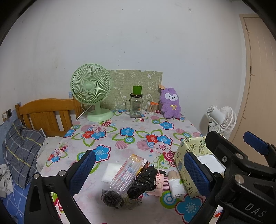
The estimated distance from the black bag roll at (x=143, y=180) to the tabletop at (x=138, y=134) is 289 millimetres.
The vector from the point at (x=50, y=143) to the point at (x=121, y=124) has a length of 497 millimetres.
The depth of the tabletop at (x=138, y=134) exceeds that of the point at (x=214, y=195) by 443 millimetres.
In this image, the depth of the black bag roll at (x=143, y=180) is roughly 205 millimetres.
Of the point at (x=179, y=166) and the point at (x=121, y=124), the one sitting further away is the point at (x=121, y=124).
